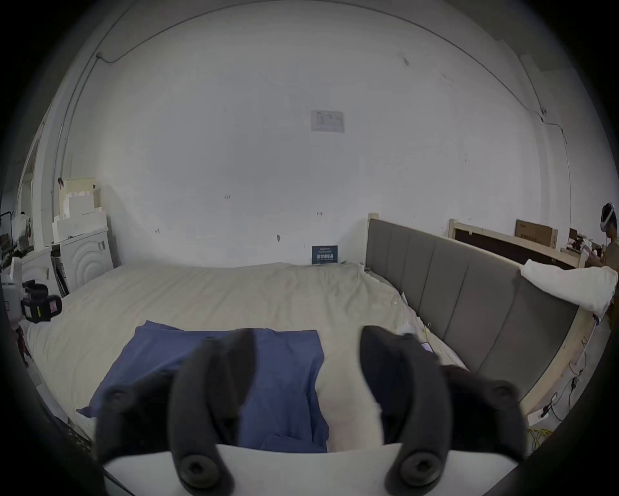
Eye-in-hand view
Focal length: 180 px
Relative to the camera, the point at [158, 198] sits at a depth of 103.0 centimetres.
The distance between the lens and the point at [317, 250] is 123.3 centimetres.
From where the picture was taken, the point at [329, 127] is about 103.3 centimetres away.
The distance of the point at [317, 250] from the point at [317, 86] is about 116.9 centimetres.
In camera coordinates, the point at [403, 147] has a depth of 109.2 centimetres.
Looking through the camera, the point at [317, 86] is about 94.1 centimetres away.
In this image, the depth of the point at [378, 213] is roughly 113.8 centimetres.
